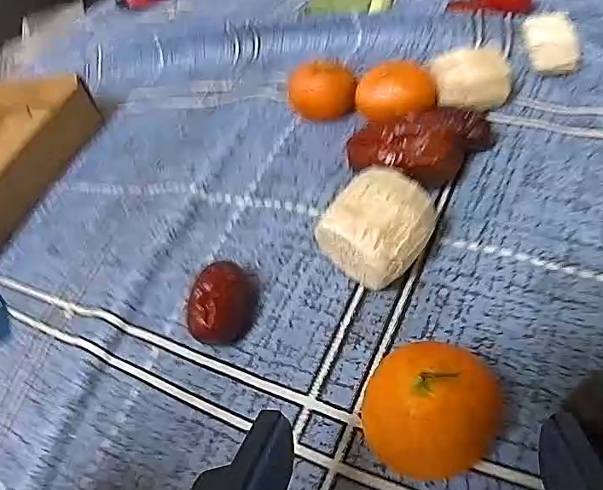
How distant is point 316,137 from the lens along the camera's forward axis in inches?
9.41

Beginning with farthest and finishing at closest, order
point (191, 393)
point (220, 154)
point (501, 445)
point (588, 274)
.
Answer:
point (220, 154), point (191, 393), point (588, 274), point (501, 445)

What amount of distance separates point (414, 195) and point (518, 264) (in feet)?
0.135

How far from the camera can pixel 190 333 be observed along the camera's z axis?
18.2 cm

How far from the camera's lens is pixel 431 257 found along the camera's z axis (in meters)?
0.176

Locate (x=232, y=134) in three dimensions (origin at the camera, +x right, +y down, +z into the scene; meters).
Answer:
(-0.037, -0.057, 0.266)

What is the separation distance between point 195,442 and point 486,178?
0.142 metres

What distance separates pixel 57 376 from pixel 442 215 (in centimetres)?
17.3

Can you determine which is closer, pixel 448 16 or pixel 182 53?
pixel 448 16

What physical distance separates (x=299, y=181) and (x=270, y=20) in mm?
166

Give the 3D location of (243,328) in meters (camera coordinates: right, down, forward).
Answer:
(-0.021, 0.029, 0.182)

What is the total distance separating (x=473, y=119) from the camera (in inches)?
7.56

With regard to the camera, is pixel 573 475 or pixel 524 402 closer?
pixel 573 475

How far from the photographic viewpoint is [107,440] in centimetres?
17.5

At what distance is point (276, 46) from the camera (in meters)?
0.315

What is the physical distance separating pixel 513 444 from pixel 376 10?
10.58 inches

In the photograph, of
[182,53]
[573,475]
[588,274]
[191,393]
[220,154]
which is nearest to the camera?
[573,475]

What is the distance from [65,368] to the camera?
0.677 ft

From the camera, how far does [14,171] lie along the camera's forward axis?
0.942ft

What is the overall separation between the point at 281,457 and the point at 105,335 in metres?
0.131

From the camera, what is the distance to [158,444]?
16.7cm

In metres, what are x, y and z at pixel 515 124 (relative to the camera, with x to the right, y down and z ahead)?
(0.088, -0.053, 0.204)

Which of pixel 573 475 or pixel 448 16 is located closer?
pixel 573 475
